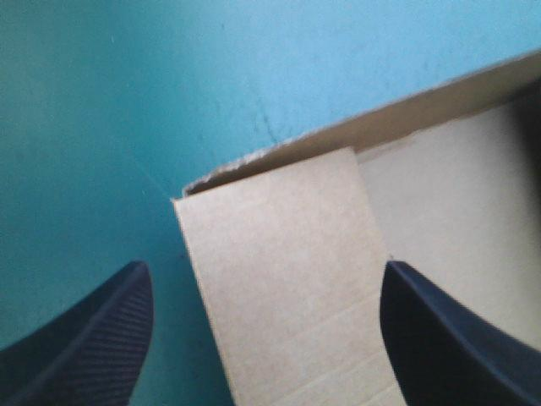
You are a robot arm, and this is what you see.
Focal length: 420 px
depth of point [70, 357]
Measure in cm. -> The distance from the camera to point [70, 357] is 7.2 centimeters.
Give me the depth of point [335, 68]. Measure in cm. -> The camera sees point [335, 68] at a depth of 29.4 centimeters.
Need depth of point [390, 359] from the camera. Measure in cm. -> The depth of point [390, 359] is 11.3 centimeters.
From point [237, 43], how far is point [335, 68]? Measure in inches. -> The real-world distance between point [237, 43] and point [335, 68] is approximately 2.8 inches.
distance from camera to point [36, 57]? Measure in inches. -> The camera sees point [36, 57] at a depth of 11.7 inches.
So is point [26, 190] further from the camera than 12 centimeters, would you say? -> yes
